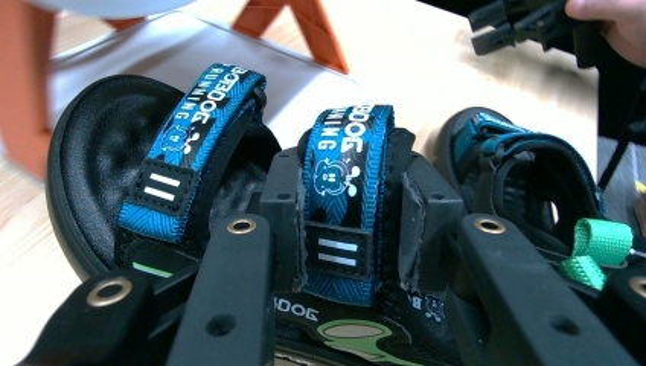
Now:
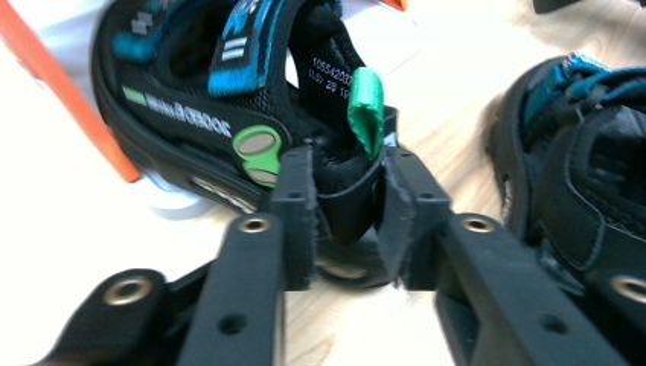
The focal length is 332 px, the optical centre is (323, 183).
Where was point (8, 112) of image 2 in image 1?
[14, 215]
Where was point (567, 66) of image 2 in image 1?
[477, 122]
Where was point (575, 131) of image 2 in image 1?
[491, 177]
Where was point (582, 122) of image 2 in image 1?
[495, 171]
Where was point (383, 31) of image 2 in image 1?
[334, 93]
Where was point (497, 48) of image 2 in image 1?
[422, 94]
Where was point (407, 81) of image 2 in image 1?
hidden
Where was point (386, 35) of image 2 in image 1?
[338, 97]
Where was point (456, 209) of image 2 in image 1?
hidden
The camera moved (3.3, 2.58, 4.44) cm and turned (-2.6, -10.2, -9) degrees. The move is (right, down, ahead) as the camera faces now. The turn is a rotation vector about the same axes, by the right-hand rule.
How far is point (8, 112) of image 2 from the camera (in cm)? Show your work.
In image 1: (14, 215)
Lens distortion: small
Corrected for the turn = (14, 215) rotated by (2.6, 10.2, 9) degrees = (109, 159)
Shift in x = 109 - 8 = 101 px
Pixels from centre = 109 - 323 = -214 px
Depth = (focal length * move right - pixels from centre * move ahead) / shift = (332 * 3.3 - (-214) * 4.44) / 101 = (1095.6 - (-950.16)) / 101 = 2045.76 / 101 = 20.3 cm
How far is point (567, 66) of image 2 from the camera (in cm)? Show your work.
In image 1: (477, 122)
Lens distortion: small
Corrected for the turn = (477, 122) rotated by (2.6, 10.2, 9) degrees = (568, 132)
Shift in y = 132 - 66 = 66 px
Pixels from centre = 132 - 183 = -51 px
Depth = (focal length * move down - pixels from centre * move ahead) / shift = (332 * 2.58 - (-51) * 4.44) / 66 = (856.56 - (-226.44)) / 66 = 1083 / 66 = 16.4 cm
